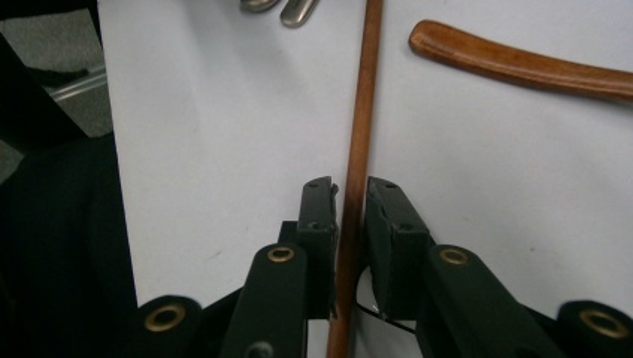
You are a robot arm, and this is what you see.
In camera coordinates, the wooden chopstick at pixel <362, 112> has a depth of 12.5 cm.
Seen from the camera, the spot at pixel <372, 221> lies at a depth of 8.5 cm.
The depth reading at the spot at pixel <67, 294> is 18.5 cm.
